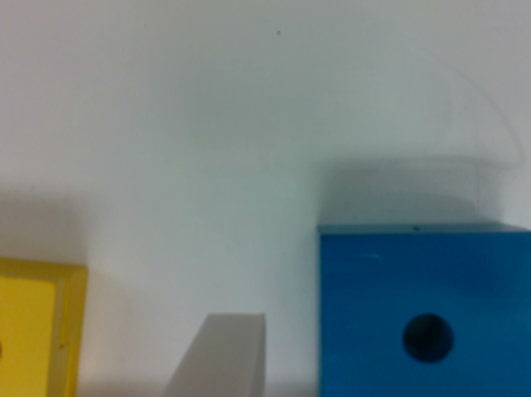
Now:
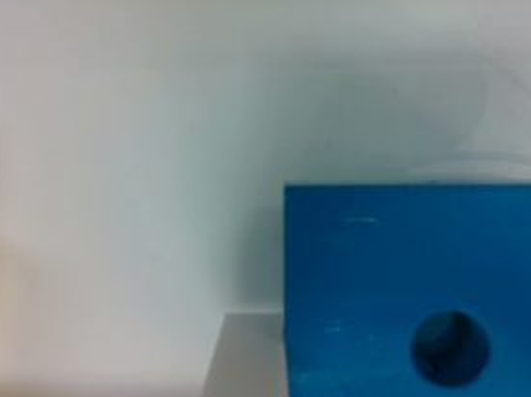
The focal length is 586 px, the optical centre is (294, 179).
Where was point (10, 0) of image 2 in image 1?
[114, 98]
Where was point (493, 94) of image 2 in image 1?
[468, 161]
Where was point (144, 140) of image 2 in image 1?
[211, 198]
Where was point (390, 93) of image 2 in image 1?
[391, 160]
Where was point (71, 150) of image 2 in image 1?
[158, 206]
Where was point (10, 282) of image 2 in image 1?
[113, 303]
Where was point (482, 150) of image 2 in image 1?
[460, 202]
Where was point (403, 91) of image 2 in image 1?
[401, 159]
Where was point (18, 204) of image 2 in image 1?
[119, 245]
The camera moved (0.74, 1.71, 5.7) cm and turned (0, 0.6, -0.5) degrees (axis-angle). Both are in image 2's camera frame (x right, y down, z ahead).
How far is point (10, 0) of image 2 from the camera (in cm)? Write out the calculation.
Match in image 1: (114, 98)
Lens distortion: small
Corrected for the turn = (114, 98) rotated by (0, -0.6, 0.5) degrees = (108, 96)
Shift in x = 108 - 10 = 98 px
Pixels from centre = 108 - 294 = -186 px
Depth = (focal length × move right - pixels from centre × move ahead) / shift = (586 × 0.74 - (-186) × 5.7) / 98 = (433.64 - (-1060.2)) / 98 = 1493.84 / 98 = 15.2 cm
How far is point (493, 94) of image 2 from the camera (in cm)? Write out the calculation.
Match in image 1: (468, 161)
Lens distortion: small
Corrected for the turn = (468, 161) rotated by (0, -0.6, 0.5) degrees = (461, 163)
Shift in y = 163 - 94 = 69 px
Pixels from centre = 163 - 179 = -16 px
Depth = (focal length × move down - pixels from centre × move ahead) / shift = (586 × 1.71 - (-16) × 5.7) / 69 = (1002.06 - (-91.2)) / 69 = 1093.26 / 69 = 15.8 cm
